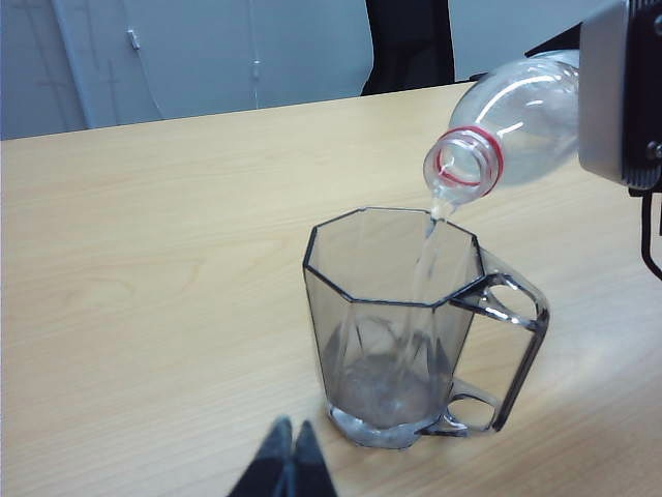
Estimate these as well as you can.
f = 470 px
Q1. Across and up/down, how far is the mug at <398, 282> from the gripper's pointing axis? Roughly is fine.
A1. Right 4 cm and down 6 cm.

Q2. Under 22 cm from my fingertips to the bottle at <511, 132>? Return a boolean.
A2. True

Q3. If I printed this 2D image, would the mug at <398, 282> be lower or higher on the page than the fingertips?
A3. Higher.

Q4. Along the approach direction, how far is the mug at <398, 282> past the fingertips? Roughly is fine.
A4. Around 15 cm.

